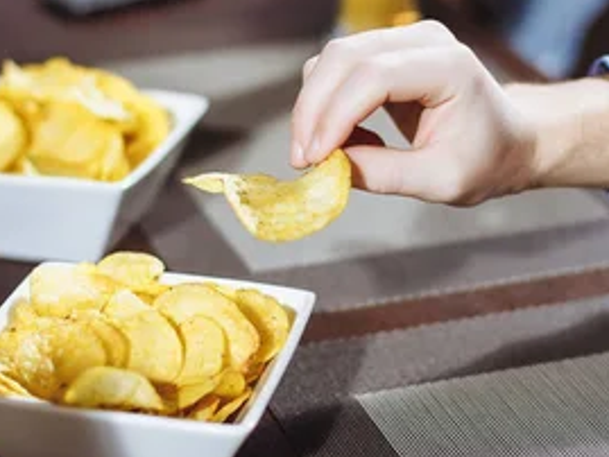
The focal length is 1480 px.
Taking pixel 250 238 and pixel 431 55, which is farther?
pixel 250 238

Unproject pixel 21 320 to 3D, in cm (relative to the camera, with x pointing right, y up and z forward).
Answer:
(-17, -6, 90)

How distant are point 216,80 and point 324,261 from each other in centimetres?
38

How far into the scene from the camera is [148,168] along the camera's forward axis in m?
1.14

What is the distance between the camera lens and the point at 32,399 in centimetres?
83

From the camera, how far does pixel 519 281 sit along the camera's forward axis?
1.14 m

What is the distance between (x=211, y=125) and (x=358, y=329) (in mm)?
384

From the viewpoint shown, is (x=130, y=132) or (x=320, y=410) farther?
(x=130, y=132)

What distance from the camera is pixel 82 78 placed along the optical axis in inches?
47.1

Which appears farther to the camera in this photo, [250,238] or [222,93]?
[222,93]

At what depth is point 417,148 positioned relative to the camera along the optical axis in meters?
1.03

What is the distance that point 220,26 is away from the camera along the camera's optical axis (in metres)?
1.62

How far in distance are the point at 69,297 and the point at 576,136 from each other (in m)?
0.43

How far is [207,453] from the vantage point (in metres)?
0.81

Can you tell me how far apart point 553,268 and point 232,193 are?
31 cm

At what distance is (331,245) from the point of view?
1.19 m

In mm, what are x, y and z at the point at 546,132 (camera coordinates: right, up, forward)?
(180, 72, 1106)

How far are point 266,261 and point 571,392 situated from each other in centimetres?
29

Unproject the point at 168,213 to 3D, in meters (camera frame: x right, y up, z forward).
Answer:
(-0.11, 0.01, 1.24)

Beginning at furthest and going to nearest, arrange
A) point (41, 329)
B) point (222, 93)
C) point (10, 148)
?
point (222, 93) > point (10, 148) > point (41, 329)

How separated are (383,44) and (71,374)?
0.32 m

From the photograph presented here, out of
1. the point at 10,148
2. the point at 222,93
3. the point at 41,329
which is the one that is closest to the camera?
the point at 41,329

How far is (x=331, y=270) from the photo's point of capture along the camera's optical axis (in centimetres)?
115
